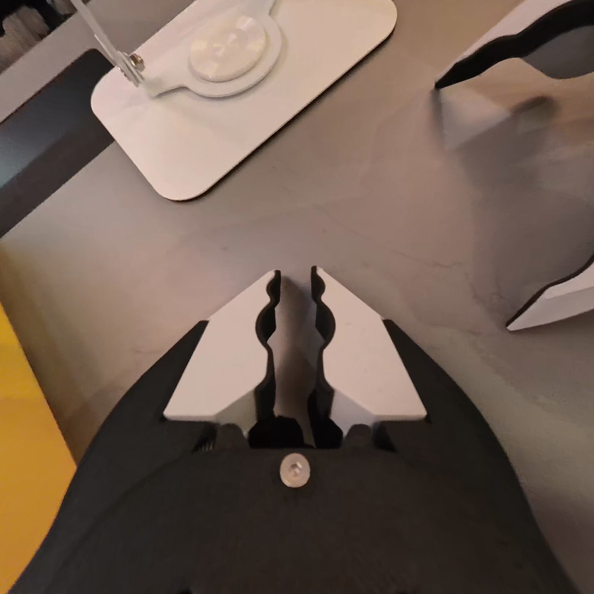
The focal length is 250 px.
How far from the camera would you say the point at column 452, row 156 is (cm)? Leave out the unit.
15.7

what's the real distance the point at column 414, row 165 to the point at column 184, row 322
Use cm. Leave out the unit.
17.9

In terms of distance to the camera, which is greater: the point at column 42, row 2 or the point at column 414, row 165?
point at column 42, row 2

Range to the point at column 105, row 218 (cm)? Leave out the unit.
19.2

